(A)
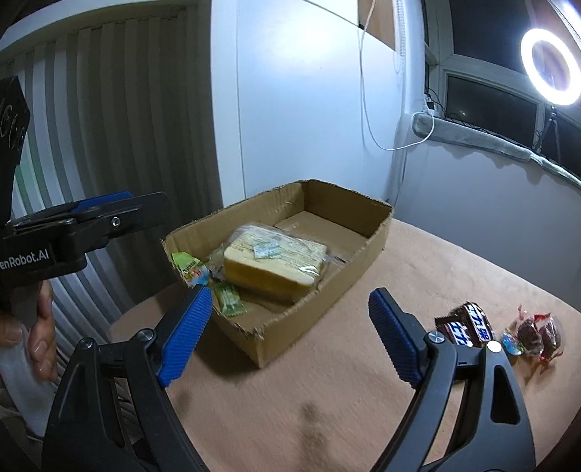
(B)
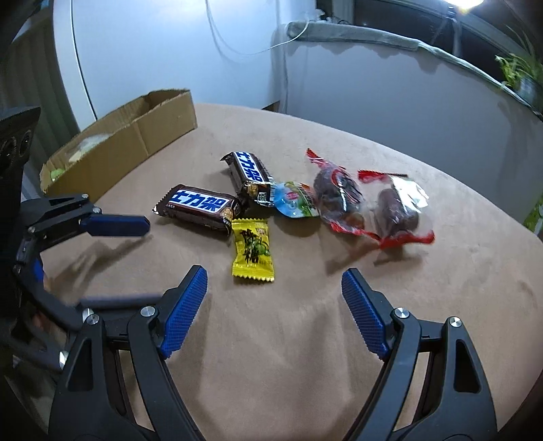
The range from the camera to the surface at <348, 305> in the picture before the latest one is 23.2cm.
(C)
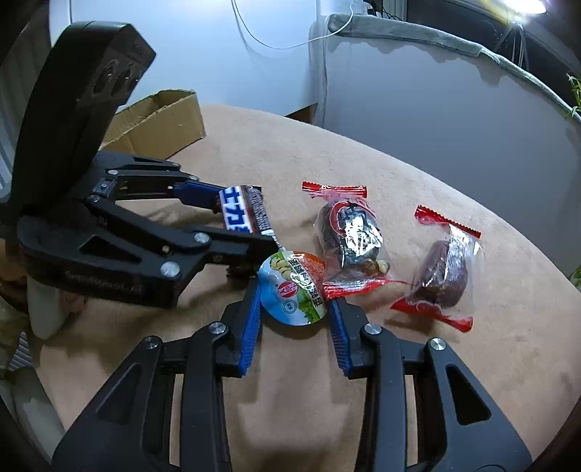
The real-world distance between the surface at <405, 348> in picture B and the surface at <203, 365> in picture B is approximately 10.6cm.
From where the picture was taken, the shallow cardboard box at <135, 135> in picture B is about 20.8cm away.
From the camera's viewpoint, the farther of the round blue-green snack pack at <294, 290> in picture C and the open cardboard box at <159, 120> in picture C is the open cardboard box.
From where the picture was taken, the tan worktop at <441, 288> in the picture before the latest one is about 11.3cm away.
